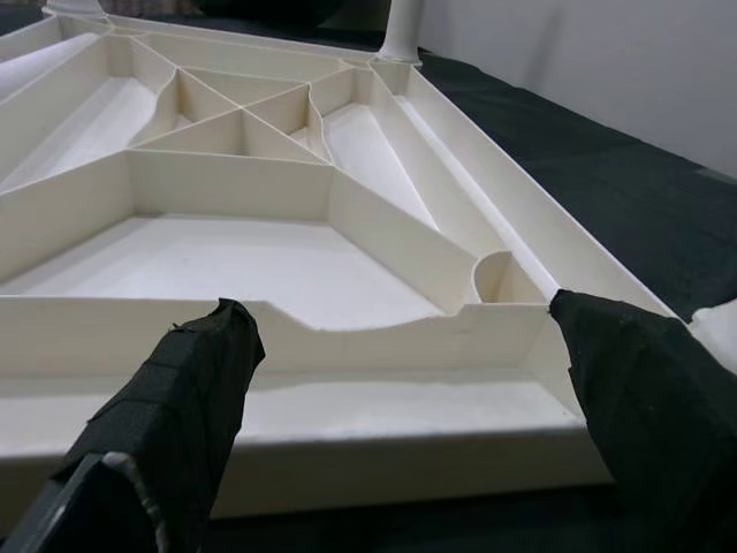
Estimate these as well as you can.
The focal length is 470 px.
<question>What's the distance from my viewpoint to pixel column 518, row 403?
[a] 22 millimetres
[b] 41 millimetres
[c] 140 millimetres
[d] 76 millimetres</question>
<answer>[c] 140 millimetres</answer>
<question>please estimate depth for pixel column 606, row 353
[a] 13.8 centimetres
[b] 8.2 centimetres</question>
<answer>[b] 8.2 centimetres</answer>
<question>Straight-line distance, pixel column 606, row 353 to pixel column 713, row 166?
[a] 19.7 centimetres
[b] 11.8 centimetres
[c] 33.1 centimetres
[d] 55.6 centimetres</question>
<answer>[d] 55.6 centimetres</answer>
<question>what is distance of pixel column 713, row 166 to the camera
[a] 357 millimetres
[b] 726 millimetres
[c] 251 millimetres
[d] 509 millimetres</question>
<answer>[d] 509 millimetres</answer>
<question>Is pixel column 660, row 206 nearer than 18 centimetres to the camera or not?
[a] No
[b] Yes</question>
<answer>[a] No</answer>
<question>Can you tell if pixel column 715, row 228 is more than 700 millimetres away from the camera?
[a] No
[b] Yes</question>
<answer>[a] No</answer>
